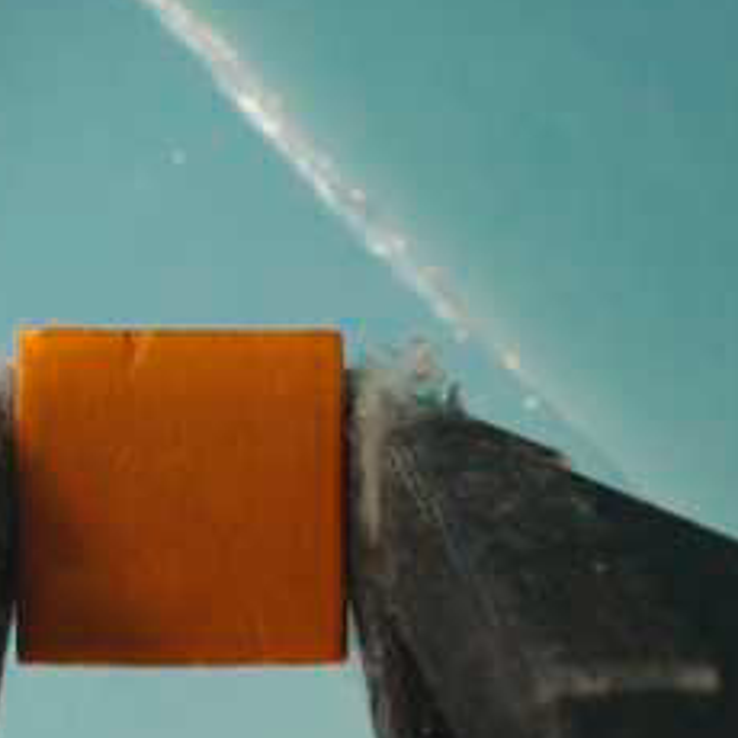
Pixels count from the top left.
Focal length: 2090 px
1. Depth of the small orange block at (x=184, y=492) from the viewer? I need it in m.
0.140
2. the small orange block at (x=184, y=492), width
I need it in m.
0.022
